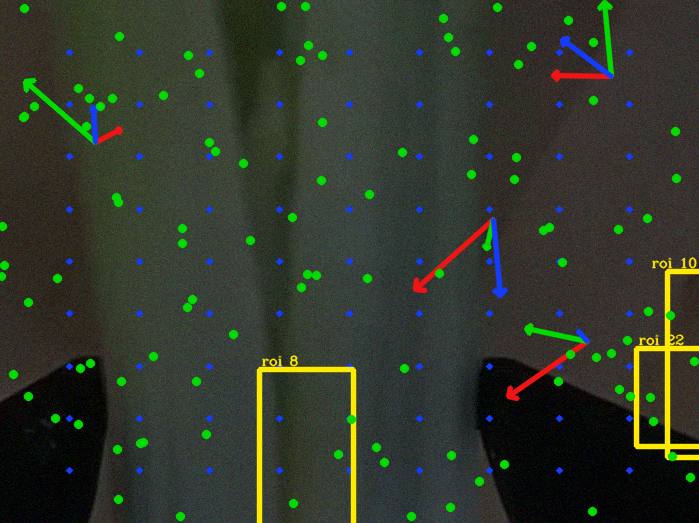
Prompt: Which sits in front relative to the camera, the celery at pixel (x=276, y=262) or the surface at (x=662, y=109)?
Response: The celery at pixel (x=276, y=262).

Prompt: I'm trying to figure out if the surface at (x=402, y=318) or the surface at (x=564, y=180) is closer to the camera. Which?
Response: The surface at (x=402, y=318).

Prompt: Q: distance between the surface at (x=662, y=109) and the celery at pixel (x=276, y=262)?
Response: 0.095 meters.

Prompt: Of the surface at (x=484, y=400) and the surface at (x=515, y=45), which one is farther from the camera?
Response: The surface at (x=515, y=45).

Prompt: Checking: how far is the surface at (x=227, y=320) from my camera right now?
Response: 0.104 meters.

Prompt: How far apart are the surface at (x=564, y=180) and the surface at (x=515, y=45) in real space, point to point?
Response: 0.029 meters.

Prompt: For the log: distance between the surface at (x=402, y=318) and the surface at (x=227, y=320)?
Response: 0.028 meters.

